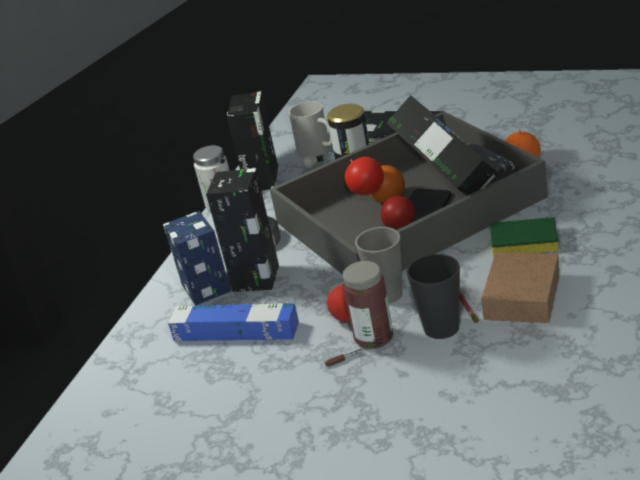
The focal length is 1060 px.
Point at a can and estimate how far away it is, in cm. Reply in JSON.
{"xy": [347, 129], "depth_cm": 207.3}
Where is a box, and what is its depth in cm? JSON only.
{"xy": [234, 322], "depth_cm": 168.8}
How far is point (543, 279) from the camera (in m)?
1.630
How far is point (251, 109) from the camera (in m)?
2.028
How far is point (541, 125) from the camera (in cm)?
213.1
